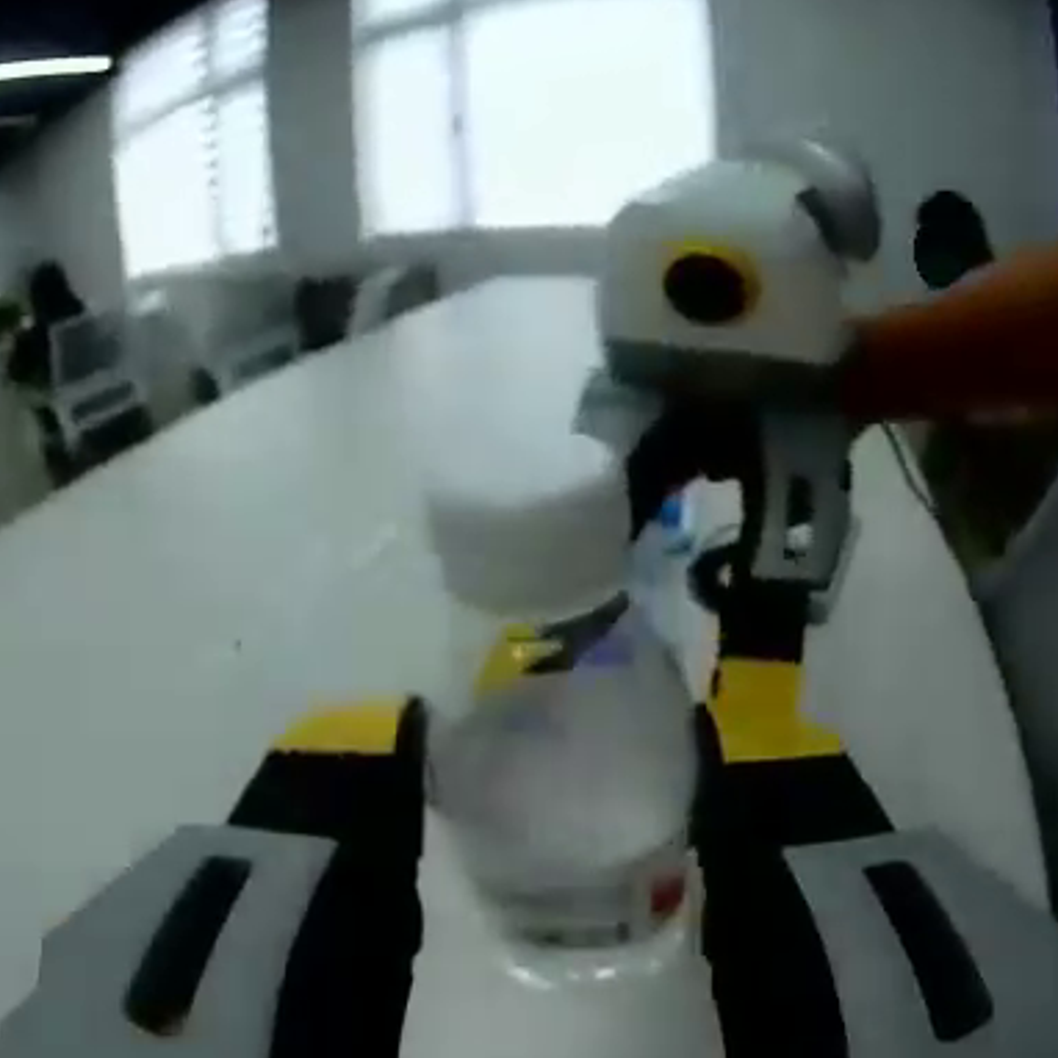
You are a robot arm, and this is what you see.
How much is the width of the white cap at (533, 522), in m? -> It's about 0.030 metres across.
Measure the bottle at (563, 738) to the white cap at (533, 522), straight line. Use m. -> roughly 0.036 metres
